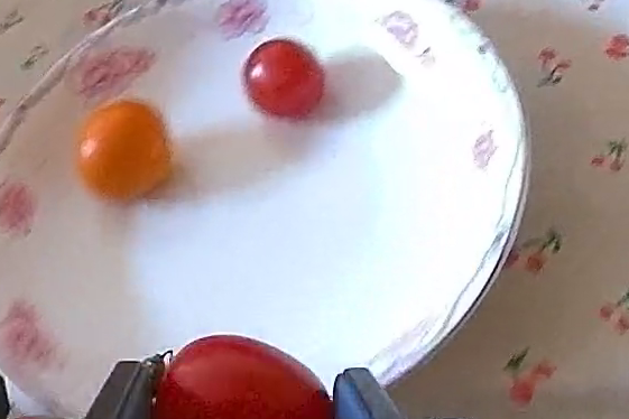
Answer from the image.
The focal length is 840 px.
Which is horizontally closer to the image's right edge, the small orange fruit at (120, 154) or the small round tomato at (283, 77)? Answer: the small round tomato
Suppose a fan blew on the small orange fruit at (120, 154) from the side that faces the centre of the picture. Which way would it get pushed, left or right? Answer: left
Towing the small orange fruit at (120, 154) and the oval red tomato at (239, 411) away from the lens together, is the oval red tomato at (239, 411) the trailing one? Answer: yes
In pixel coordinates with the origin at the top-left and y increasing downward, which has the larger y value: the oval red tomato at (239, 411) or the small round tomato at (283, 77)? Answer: the oval red tomato
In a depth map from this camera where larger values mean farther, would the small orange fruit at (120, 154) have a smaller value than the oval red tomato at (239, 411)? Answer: no
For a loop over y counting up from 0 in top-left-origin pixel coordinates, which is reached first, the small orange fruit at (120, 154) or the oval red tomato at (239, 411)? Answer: the small orange fruit
